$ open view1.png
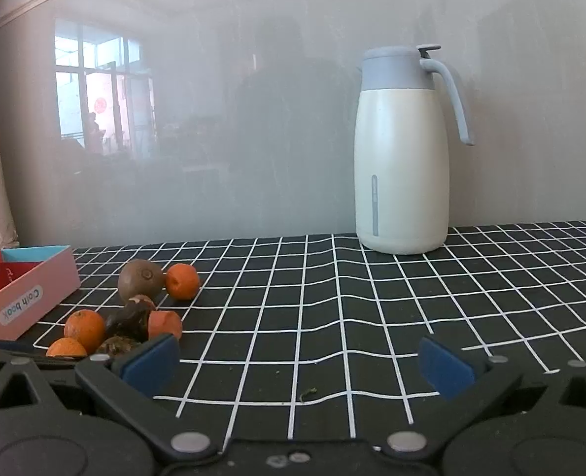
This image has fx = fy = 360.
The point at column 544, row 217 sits 55 centimetres from the camera.
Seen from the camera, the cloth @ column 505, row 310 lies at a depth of 31 centimetres.
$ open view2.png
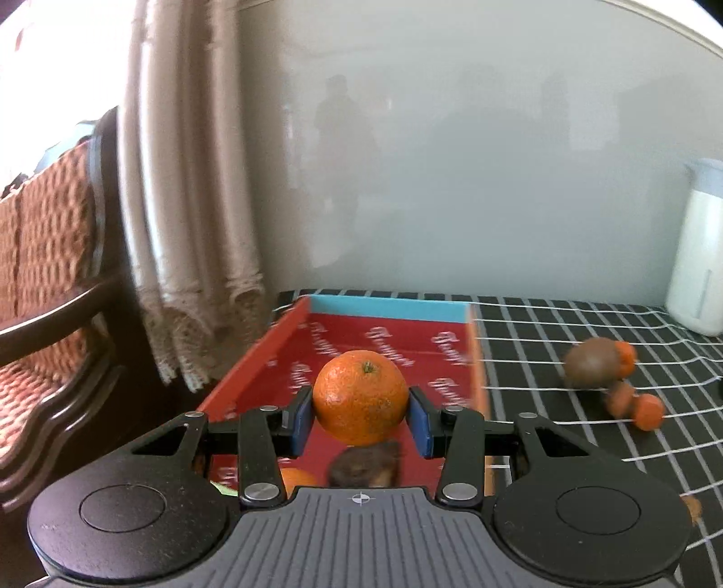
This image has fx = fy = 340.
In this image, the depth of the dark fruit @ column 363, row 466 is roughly 18 centimetres.
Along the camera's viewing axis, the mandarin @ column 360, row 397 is 12 centimetres out.
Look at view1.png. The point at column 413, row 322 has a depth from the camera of 31 centimetres.
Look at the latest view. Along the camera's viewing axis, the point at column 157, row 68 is 32 centimetres out.
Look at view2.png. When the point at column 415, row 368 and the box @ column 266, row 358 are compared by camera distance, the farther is the point at column 415, row 368.
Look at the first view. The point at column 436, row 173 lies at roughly 43 centimetres from the camera.
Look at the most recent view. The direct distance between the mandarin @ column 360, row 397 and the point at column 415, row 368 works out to 21 centimetres.
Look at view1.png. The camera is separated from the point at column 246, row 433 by 21 centimetres.
